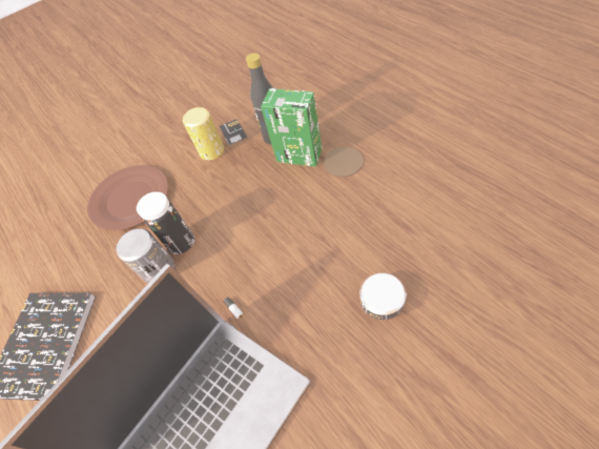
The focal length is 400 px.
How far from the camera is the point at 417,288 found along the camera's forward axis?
77.1 centimetres

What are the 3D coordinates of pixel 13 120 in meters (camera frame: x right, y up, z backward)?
(-0.884, 0.321, -1.284)

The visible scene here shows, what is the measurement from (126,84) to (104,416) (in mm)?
1030

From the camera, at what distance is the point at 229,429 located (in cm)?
67.0

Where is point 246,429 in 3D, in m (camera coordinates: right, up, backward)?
(-0.088, -0.342, -0.666)

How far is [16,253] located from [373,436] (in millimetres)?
901

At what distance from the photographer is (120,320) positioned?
608mm

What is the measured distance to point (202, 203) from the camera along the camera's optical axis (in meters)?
0.977

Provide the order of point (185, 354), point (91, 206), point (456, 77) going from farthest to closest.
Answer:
1. point (456, 77)
2. point (91, 206)
3. point (185, 354)

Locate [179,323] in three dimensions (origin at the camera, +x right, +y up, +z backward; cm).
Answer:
(-20.7, -17.1, -69.7)

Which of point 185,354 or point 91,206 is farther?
point 91,206

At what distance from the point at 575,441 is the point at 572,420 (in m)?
0.030

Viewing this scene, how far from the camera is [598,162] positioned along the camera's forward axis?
2.856ft

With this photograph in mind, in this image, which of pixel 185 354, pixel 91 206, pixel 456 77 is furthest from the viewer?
pixel 456 77

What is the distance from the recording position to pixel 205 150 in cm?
102.3

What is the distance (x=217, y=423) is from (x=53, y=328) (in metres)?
0.406

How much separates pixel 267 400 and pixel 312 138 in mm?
558

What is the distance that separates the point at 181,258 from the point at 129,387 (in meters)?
0.306

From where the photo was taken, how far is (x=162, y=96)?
1.243m

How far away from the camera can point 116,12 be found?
1591 mm

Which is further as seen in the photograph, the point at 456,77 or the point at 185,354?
the point at 456,77

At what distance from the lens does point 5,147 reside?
3.976 feet
